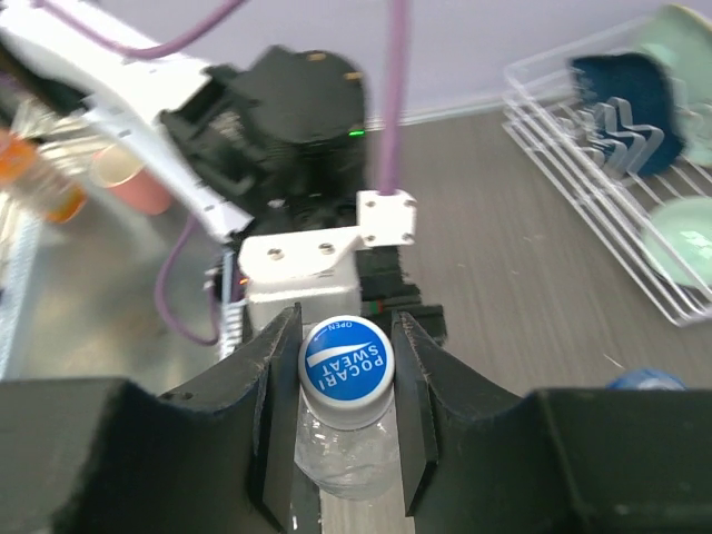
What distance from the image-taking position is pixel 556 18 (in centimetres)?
65.0

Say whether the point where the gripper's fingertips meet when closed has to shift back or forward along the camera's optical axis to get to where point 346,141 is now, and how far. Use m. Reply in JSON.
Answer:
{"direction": "forward", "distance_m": 0.054}

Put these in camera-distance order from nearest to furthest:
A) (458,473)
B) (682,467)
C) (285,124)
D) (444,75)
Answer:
(682,467)
(458,473)
(285,124)
(444,75)

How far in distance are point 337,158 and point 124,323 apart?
1.848ft

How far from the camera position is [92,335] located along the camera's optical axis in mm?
643

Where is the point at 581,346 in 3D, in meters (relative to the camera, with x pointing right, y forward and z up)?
(0.280, 0.541, -0.100)

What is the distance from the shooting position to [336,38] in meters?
0.647

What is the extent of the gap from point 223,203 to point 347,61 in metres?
0.305

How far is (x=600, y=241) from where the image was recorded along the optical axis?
1.949 feet

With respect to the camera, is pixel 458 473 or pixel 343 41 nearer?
pixel 458 473

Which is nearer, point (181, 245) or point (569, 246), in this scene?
point (569, 246)

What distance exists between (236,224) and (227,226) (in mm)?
10

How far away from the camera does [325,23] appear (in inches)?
24.57

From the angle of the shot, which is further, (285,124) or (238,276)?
(238,276)

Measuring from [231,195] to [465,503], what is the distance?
24.9cm

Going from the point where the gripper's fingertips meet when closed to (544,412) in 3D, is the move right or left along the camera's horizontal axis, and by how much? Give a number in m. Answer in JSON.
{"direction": "right", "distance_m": 0.020}

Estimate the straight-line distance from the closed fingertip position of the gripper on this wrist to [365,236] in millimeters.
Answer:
32

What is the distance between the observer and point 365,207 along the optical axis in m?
0.160

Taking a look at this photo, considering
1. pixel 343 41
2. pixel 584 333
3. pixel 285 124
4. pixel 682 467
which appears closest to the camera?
pixel 682 467

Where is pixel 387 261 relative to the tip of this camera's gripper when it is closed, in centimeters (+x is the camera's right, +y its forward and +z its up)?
(1.4, 1.7, 2.0)

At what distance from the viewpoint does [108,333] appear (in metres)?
0.640

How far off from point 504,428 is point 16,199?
842 mm

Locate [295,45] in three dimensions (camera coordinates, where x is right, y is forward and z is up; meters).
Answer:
(-0.093, 0.650, 0.332)

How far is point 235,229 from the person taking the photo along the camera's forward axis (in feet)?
1.601

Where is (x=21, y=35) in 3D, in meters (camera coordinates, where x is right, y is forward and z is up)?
(-0.245, 0.315, 0.169)

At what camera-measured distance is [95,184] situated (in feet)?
2.524

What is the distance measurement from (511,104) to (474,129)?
7.6cm
